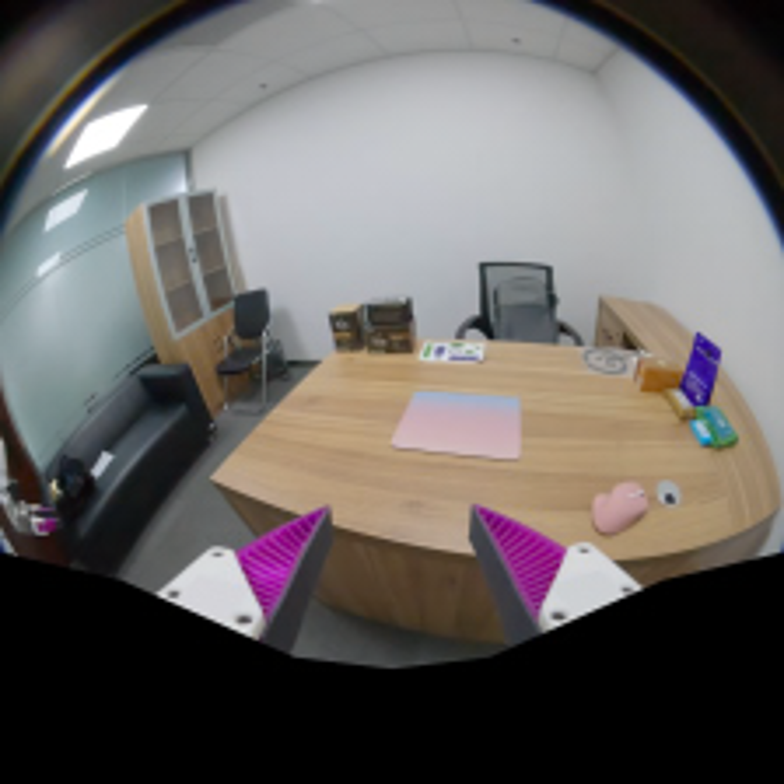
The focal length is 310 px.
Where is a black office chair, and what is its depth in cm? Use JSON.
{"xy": [523, 306], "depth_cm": 139.0}
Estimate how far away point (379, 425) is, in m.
0.681
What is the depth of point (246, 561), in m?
0.092
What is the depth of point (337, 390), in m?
0.840
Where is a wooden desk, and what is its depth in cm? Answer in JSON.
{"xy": [351, 456], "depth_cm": 60.4}
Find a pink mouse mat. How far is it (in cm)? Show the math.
Pixel: (460, 425)
Endpoints: (401, 420), (520, 428)
Span in pixels = √((520 - 401)² + (428 - 420)²) = 119 px
Actual span ≈ 26.0 cm
Distance = focal length × actual span / span in pixels = 310 × 26.0 / 119 = 67.7 cm
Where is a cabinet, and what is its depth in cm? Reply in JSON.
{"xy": [194, 253], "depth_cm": 184.7}
